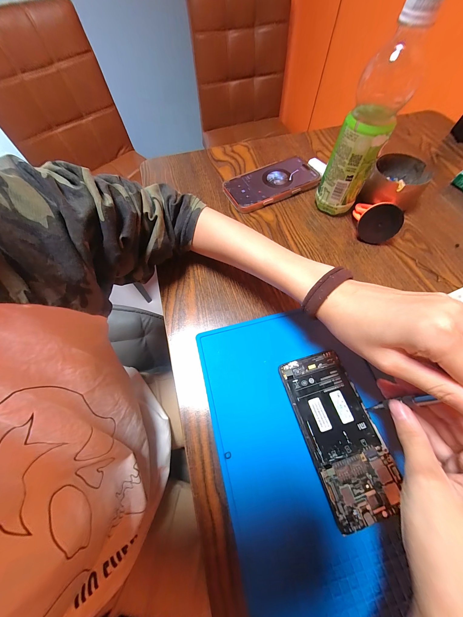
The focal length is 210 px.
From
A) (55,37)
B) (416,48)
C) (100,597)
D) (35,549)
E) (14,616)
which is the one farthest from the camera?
(55,37)

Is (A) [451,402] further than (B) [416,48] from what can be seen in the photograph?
No

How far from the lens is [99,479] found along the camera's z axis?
0.277 meters

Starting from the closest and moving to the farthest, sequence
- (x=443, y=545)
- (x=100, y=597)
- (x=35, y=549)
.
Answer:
(x=443, y=545) < (x=35, y=549) < (x=100, y=597)

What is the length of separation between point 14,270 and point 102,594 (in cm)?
48.5

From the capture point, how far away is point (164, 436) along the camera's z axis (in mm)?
423

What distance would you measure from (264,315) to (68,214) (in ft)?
0.729

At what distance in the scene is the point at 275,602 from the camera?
17.0 cm

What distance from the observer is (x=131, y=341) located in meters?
0.497

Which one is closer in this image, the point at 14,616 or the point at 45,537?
the point at 14,616

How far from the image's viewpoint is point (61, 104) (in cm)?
75.9

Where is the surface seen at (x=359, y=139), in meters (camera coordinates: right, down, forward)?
(0.155, -0.205, 0.259)

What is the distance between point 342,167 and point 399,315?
253mm

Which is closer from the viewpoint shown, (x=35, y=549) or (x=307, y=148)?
(x=35, y=549)

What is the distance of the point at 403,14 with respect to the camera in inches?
7.51

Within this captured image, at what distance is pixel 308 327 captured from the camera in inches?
10.54

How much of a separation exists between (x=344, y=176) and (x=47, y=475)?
503 millimetres

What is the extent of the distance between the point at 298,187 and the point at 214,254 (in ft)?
0.754

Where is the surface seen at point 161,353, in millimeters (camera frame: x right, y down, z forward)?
(-172, 111, 524)

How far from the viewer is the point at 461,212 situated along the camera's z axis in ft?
1.175

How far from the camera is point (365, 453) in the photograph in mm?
206

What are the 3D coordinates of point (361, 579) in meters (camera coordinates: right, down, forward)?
(0.106, 0.221, 0.174)

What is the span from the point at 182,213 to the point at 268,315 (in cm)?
16.5
